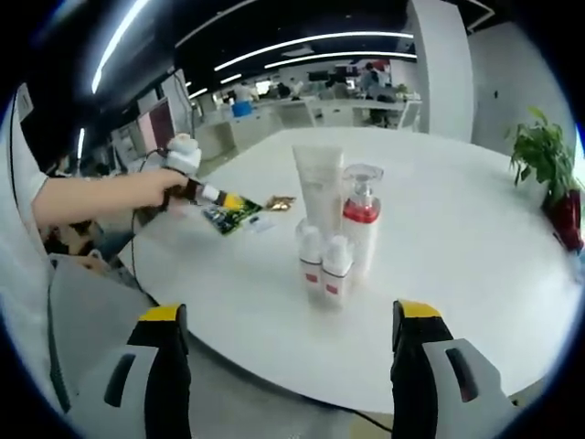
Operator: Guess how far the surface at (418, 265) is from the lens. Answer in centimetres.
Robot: about 25.6 centimetres
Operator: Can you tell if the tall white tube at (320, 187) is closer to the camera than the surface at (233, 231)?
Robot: yes
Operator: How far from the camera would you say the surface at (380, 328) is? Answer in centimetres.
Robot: about 19.9 centimetres
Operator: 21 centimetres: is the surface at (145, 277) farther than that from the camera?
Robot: yes
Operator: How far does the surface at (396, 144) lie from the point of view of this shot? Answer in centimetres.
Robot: about 69.6 centimetres
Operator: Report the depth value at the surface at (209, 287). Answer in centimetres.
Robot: about 30.3 centimetres
